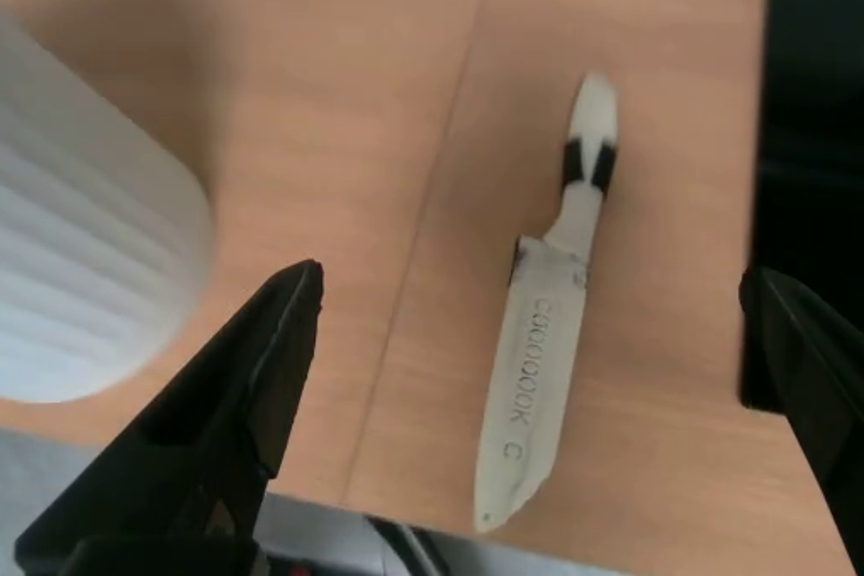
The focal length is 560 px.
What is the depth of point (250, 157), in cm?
38.0
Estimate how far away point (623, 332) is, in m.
0.331
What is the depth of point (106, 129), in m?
0.268
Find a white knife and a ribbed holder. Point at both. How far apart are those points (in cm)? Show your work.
White knife: at (533, 371), depth ≈ 30.9 cm
Ribbed holder: at (56, 243), depth ≈ 22.8 cm
Difference across the image ≈ 21.2 cm
Depth difference = 30.9 - 22.8 = 8.1 cm
Straight-line distance = √(difference across the image² + depth difference²) = √(21.2² + 8.1²) = 22.7 cm
